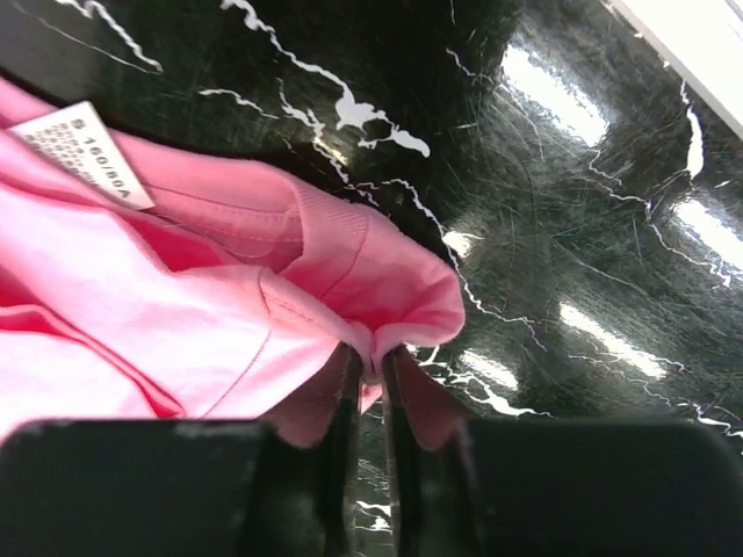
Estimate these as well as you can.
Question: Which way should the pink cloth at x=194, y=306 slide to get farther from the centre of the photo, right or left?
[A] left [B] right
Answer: A

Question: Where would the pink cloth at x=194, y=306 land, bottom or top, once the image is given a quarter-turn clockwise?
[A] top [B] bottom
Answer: A

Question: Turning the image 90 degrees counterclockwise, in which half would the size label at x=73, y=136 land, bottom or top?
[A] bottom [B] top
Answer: A

